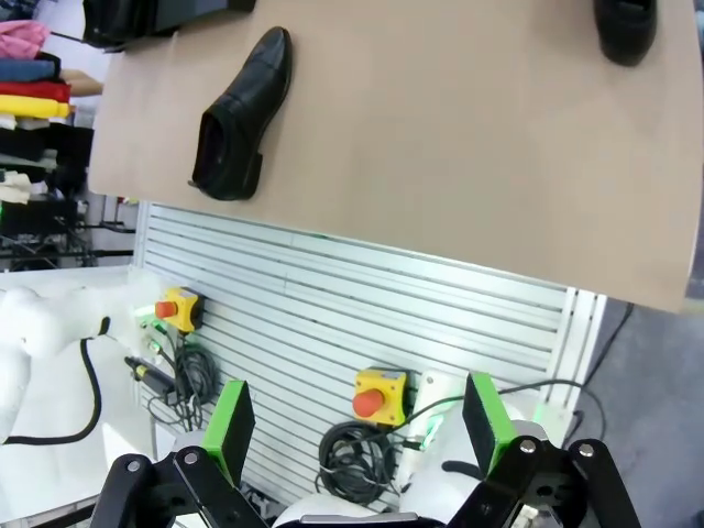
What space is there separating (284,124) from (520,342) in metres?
0.468

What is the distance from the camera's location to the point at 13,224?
212.5cm

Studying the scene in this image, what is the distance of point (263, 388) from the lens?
783 mm

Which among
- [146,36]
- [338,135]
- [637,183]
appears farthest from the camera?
[146,36]

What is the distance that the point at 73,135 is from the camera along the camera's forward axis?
168.0 centimetres

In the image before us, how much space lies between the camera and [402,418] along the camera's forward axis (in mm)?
593

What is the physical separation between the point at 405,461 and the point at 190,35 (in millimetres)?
882

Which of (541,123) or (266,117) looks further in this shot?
(266,117)

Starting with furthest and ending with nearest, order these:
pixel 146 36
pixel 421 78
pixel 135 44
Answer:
pixel 135 44 → pixel 146 36 → pixel 421 78

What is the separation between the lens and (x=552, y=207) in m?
0.394

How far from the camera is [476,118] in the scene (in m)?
0.424

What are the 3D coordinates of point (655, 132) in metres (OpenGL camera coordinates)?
(0.329, 0.152, -0.328)

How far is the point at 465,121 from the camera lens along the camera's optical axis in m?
0.430

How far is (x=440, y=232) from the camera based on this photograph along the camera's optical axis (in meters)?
0.456

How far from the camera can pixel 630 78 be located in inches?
13.09

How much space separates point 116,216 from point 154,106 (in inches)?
76.15

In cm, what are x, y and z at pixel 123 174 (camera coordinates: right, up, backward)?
(-50.7, 21.6, -76.3)

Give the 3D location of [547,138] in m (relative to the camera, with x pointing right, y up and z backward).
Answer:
(0.214, 0.148, -0.389)

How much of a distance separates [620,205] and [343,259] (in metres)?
0.441

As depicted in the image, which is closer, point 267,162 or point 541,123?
point 541,123

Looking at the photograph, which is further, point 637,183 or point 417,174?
point 417,174

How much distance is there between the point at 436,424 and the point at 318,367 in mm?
248

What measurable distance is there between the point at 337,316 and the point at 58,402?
130.5 cm
